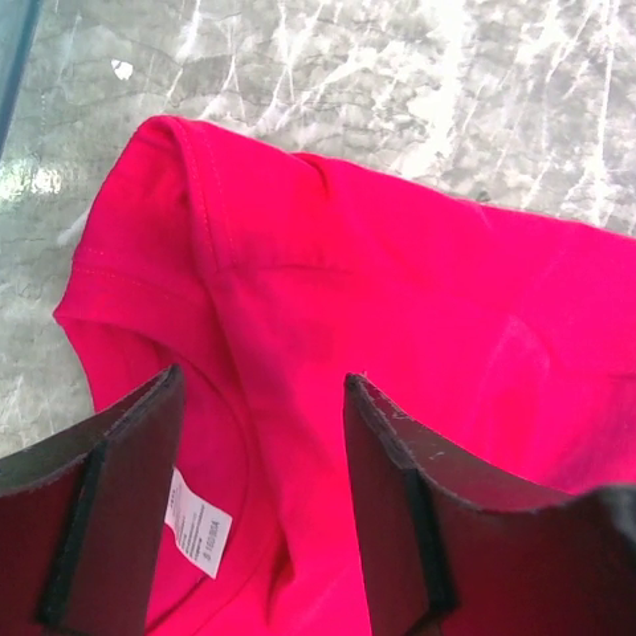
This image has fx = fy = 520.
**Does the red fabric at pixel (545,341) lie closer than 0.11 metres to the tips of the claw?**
No

